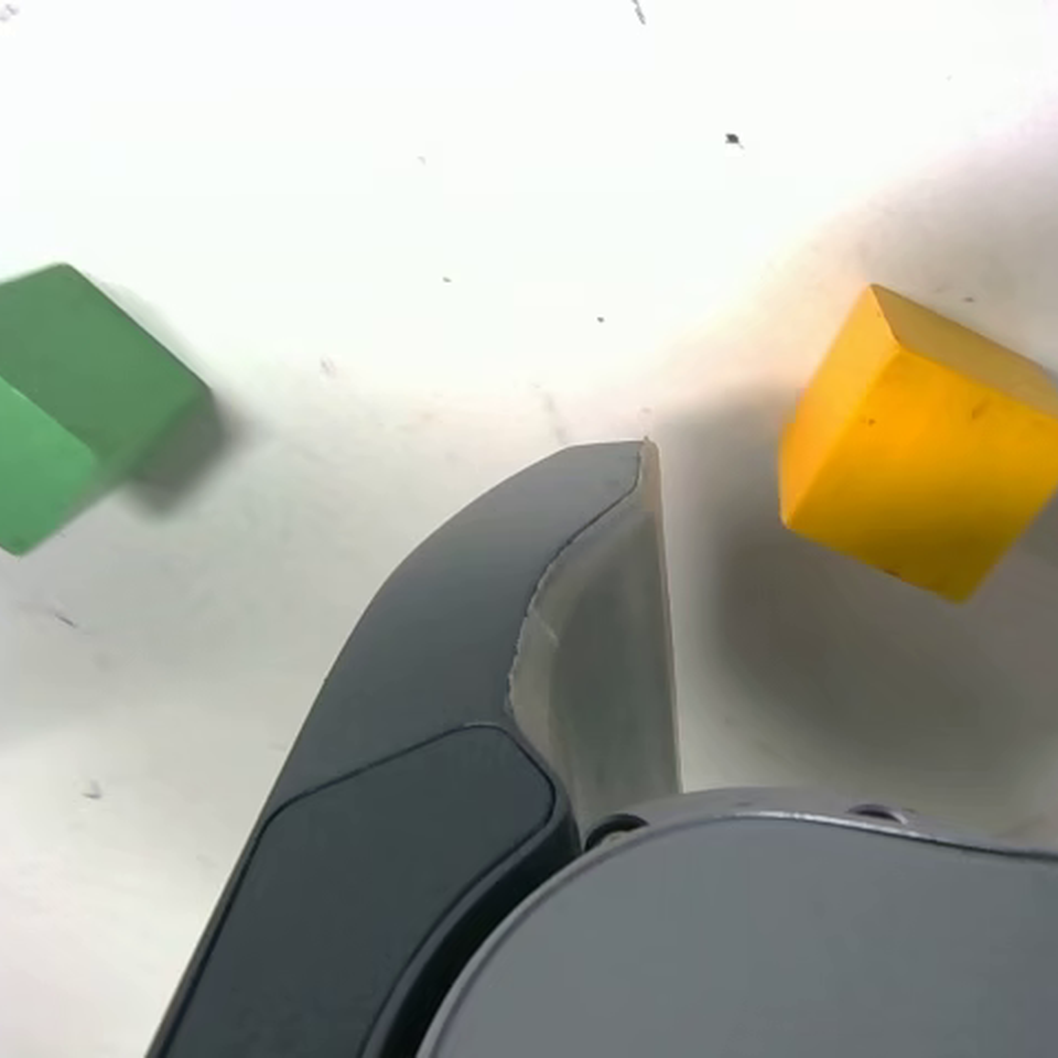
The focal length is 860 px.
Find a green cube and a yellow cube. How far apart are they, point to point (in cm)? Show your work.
Green cube: at (65, 395), depth ≈ 17.4 cm
Yellow cube: at (931, 439), depth ≈ 15.1 cm
Offset across the image ≈ 16.9 cm
Depth offset = 17.4 - 15.1 = 2.3 cm
Total distance = √(offset across the image² + depth offset²) = √(16.9² + 2.3²) = 17.1 cm
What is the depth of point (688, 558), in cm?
21.7
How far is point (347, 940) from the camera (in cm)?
6.0
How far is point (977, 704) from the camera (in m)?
0.231
